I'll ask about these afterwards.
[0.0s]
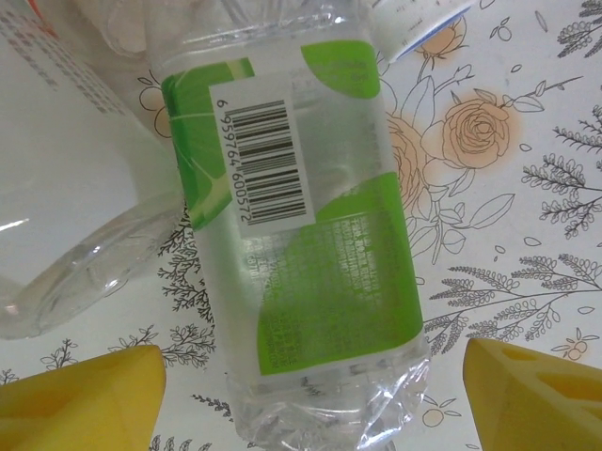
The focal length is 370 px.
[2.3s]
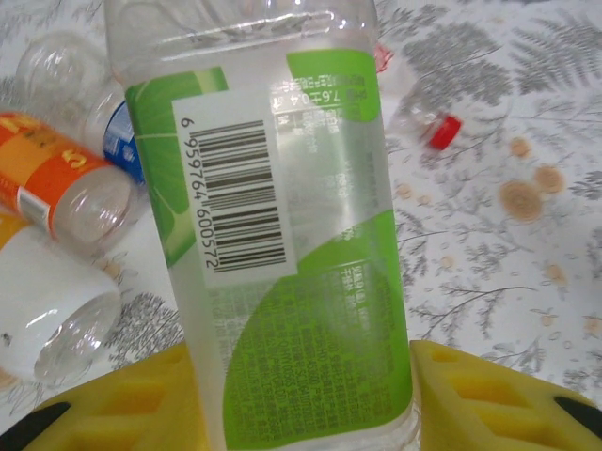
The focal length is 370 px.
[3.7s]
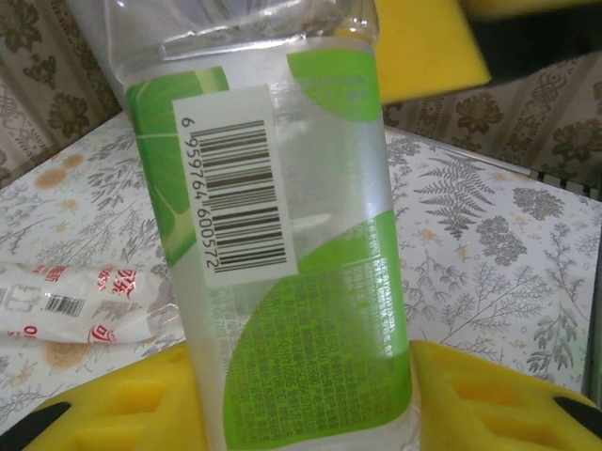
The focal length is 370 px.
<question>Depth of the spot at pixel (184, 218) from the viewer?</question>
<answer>6.6 cm.</answer>
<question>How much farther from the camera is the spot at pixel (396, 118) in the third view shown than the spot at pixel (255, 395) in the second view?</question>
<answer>56.8 cm.</answer>
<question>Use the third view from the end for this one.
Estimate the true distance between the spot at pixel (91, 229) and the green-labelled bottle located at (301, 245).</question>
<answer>4.5 cm.</answer>
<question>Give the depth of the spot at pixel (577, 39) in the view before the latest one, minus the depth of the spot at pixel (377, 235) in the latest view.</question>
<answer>33.1 cm.</answer>
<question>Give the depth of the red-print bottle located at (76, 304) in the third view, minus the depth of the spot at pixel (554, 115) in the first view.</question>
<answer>21.7 cm.</answer>
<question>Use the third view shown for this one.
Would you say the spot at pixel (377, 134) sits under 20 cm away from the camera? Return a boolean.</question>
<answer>True</answer>
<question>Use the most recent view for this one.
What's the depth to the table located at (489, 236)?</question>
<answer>43.5 cm.</answer>
